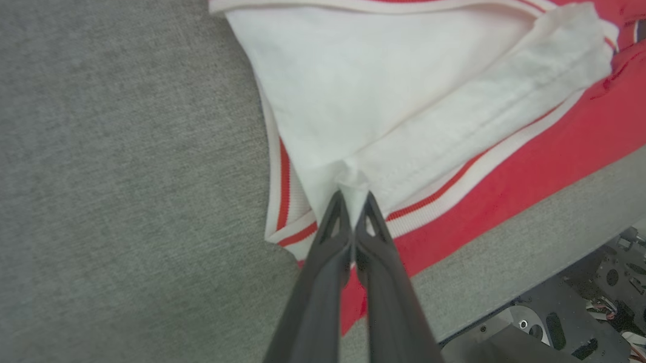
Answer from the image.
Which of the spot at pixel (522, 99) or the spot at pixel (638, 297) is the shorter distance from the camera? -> The spot at pixel (522, 99)
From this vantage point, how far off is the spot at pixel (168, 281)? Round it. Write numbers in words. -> Twelve centimetres
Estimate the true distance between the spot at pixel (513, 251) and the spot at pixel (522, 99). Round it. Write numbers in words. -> Eight centimetres
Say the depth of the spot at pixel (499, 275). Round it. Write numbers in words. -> Fifteen centimetres
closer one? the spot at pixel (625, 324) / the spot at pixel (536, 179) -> The spot at pixel (536, 179)
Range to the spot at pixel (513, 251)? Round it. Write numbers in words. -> Fifteen centimetres
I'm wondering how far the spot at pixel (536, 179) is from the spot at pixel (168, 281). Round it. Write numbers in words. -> Seventeen centimetres
